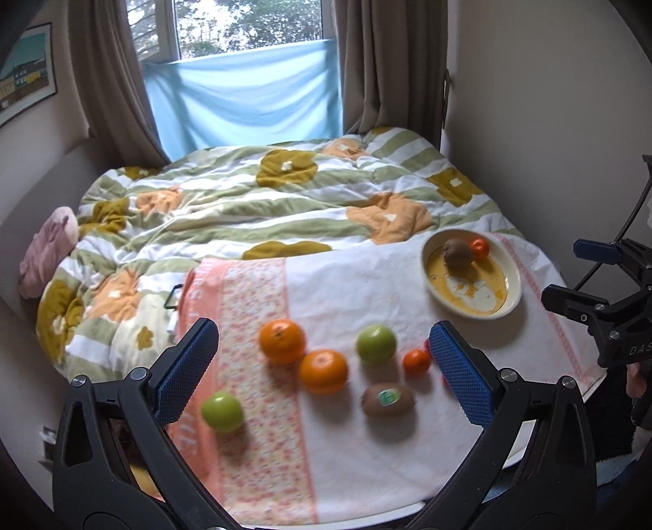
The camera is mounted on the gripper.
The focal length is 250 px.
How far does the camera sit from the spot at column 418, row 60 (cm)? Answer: 99.9 cm
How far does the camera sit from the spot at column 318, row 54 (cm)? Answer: 109.6 cm
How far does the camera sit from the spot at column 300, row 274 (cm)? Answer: 41.3 cm
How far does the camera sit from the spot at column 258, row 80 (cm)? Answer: 116.0 cm
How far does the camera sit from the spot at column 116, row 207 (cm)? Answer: 77.9 cm
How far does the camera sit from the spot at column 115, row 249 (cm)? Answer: 70.6 cm
